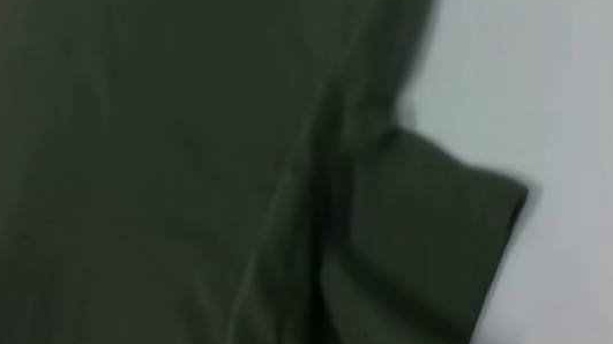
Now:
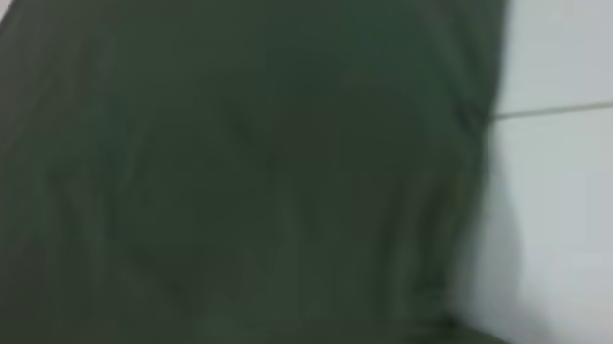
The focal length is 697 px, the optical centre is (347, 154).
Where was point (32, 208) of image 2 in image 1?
[52, 79]
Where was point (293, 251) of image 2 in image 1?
[287, 66]
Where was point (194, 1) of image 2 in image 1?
out of view
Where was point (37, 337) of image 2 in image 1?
[69, 185]
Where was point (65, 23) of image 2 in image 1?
out of view
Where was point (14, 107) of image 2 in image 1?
out of view
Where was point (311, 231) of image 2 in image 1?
[301, 45]
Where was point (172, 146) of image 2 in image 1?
out of view
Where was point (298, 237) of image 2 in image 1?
[290, 53]
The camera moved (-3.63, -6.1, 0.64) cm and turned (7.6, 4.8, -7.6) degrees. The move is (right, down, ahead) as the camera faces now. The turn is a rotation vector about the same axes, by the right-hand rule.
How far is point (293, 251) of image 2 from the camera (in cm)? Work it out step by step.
Match in image 1: (287, 66)
Lens distortion: small
Corrected for the turn = (287, 66) rotated by (-7.6, -4.8, 7.6) degrees = (235, 147)
Disparity in y = 147 − 251 = -104 px
Pixels from centre = 147 − 154 = -7 px
Depth = (focal length × move down − pixels from centre × move ahead) / disparity = (697 × (-6.1) − (-7) × 0.64) / (-104) = (-4251.7 − (-4.48)) / (-104) = -4247.22 / (-104) = 40.8 cm
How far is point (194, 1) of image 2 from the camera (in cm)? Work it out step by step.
Match in image 1: out of view, so can't triangulate
Depth ≈ 62.2 cm
